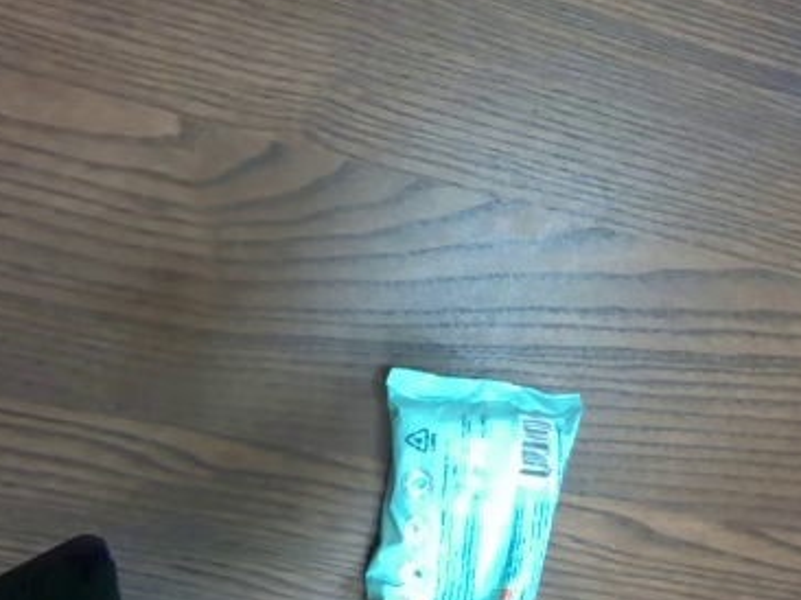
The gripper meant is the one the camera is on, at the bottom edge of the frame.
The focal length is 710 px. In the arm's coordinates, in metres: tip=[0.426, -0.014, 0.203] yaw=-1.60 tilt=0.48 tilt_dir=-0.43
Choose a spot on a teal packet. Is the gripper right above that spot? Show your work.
Teal packet: at (482, 432)
Spot straight below the gripper: (375, 399)
Gap right in the image ~ 0.041 m
Gap up in the image ~ -0.012 m
Image right, in the arm's axes = (cos(yaw), sin(yaw)) = (cos(-1.60), sin(-1.60)) = (-0.029, -1.000)
Image up, in the arm's axes = (-sin(yaw), cos(yaw)) = (1.000, -0.029)
Move = gap right * image right + gap up * image up = 0.041 * (-0.029, -1.000) + (-0.012) * (1.000, -0.029) = (-0.013, -0.041) m
New position = tip + move = (0.426, -0.014) + (-0.013, -0.041) = (0.413, -0.055) m
Length of the move = sqrt((-0.013)**2 + (-0.041)**2) = 0.043 m
Lined up (within 0.02 m)? 0.043 >= 0.02, so no
